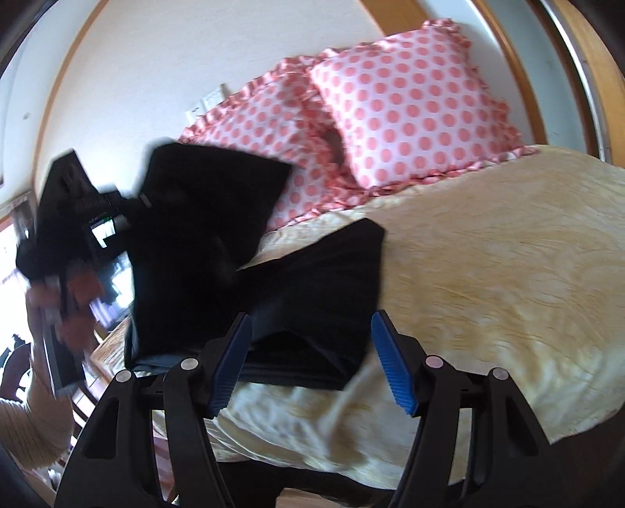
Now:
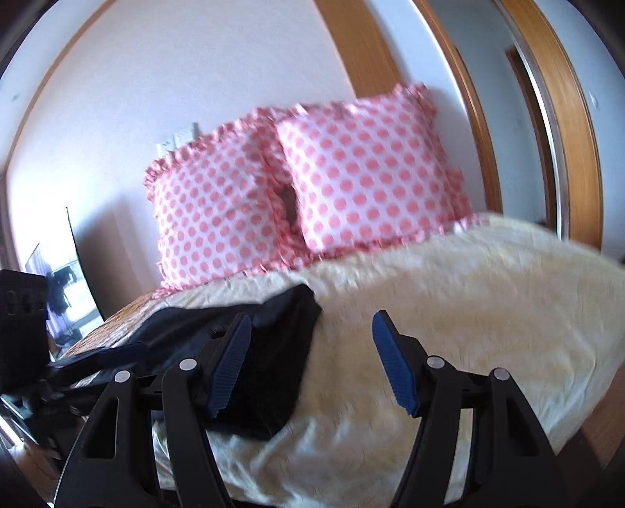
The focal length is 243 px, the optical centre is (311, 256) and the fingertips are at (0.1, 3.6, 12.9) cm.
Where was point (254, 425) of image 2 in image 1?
[324, 370]
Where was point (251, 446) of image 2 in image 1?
[321, 397]
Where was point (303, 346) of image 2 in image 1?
[372, 277]
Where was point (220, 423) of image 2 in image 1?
[277, 375]
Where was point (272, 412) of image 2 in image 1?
[342, 352]
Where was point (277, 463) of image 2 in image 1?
[356, 416]
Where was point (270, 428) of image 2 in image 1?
[344, 371]
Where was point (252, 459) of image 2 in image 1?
[322, 414]
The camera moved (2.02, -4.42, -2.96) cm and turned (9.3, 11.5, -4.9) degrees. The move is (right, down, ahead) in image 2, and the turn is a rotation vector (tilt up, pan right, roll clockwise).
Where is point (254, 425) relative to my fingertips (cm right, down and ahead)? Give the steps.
Same point in image 1: (324, 370)
Lens distortion: too large to triangulate
Depth: about 14.9 cm
Right of the camera: about -4.4 cm
Down from the camera: about 13.0 cm
From the fingertips = (right, down, depth) - fingertips = (-4.4, 13.0, 14.9) - (0.1, 3.6, 12.9) = (-4.5, 9.4, 2.0) cm
If I closed now, would that point be between the fingertips? no
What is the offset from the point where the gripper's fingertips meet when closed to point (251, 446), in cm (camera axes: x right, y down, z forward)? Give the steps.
Same point in image 1: (321, 397)
Lens distortion: too large to triangulate
Depth: about 14.1 cm
Right of the camera: about -4.7 cm
Down from the camera: about 14.8 cm
From the fingertips = (right, down, depth) - fingertips = (-4.7, 14.8, 14.1) - (0.1, 3.6, 12.9) = (-4.8, 11.2, 1.2) cm
If I closed now, would that point be between the fingertips? no
